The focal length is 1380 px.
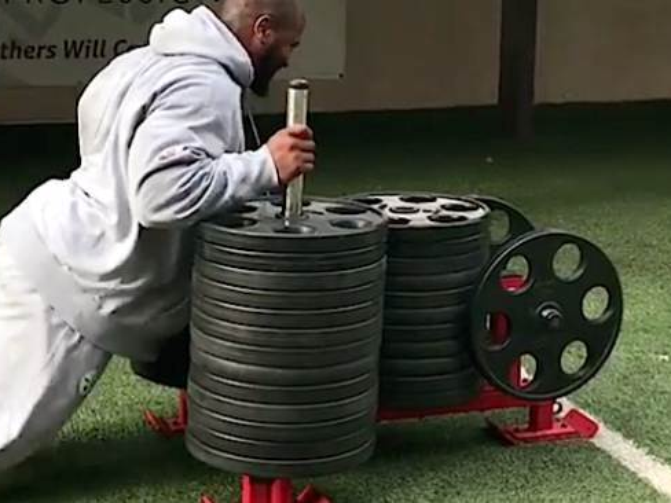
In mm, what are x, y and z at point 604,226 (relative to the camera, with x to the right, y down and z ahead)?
(857, -81, 4422)

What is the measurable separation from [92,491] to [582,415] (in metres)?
0.99

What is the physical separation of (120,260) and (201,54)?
0.36m

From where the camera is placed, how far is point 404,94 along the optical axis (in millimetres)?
6675

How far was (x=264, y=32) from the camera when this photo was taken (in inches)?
88.3

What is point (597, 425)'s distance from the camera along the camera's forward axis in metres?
2.74

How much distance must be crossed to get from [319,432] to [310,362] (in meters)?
0.12

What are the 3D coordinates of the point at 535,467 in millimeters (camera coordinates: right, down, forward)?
(368, 399, 2549)

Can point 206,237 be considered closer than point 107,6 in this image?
Yes

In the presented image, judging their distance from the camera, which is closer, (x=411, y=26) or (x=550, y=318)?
(x=550, y=318)

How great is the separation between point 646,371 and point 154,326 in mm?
1235

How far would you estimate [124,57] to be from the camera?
2306 millimetres

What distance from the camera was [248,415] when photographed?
2.07 m

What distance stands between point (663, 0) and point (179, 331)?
520 centimetres

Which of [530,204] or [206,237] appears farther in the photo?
[530,204]

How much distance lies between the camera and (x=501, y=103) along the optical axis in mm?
6138

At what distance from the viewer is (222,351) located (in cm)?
208

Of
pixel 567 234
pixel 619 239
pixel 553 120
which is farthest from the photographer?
pixel 553 120

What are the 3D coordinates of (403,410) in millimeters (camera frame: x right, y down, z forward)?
(121, 283, 2461)

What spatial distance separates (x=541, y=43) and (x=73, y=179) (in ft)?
15.8

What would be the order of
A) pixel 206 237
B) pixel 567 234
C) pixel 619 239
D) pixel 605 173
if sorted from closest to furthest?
pixel 206 237
pixel 567 234
pixel 619 239
pixel 605 173

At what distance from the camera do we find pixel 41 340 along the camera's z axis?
7.58ft

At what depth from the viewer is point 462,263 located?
7.91 feet
